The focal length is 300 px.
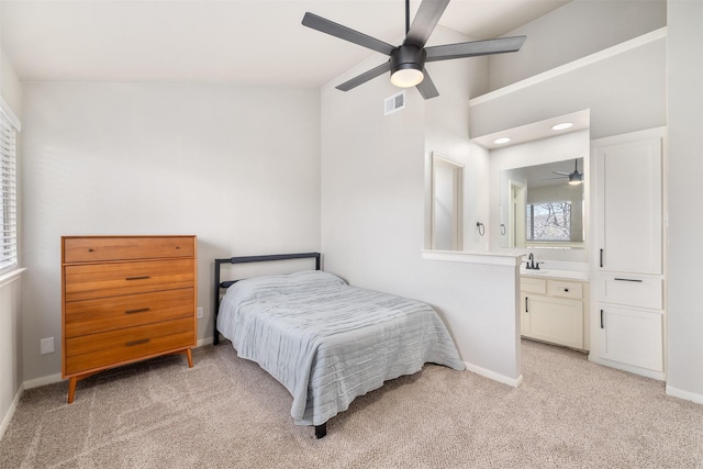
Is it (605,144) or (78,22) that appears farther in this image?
(605,144)

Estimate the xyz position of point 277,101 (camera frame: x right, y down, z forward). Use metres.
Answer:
(-0.92, -1.65, 3.78)

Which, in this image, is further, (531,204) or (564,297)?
(531,204)

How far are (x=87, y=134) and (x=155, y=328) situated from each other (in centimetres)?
181

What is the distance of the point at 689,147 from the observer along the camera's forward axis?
216cm

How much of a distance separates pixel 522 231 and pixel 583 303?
1116 millimetres

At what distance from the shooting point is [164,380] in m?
2.51

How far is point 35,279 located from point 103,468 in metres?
1.75

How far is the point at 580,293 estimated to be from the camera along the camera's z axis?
9.95ft

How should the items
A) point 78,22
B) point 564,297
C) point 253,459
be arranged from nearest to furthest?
point 253,459
point 78,22
point 564,297

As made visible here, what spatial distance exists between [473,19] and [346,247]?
283cm

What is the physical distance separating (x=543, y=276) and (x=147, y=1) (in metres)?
4.08

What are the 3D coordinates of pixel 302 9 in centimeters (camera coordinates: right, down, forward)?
(-38, -173, 234)

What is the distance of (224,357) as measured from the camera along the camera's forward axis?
2998 millimetres

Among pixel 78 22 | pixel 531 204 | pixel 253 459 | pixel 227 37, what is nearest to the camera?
pixel 253 459

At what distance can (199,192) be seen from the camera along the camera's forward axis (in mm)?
3252

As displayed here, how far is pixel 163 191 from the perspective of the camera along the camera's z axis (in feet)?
9.98

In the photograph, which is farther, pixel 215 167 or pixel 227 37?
pixel 215 167

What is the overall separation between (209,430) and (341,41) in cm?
331

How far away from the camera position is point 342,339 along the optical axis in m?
1.97

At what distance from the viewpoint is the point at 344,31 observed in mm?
1768

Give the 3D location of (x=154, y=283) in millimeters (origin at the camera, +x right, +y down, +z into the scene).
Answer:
(-1666, 418, 2570)

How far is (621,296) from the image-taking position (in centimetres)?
268
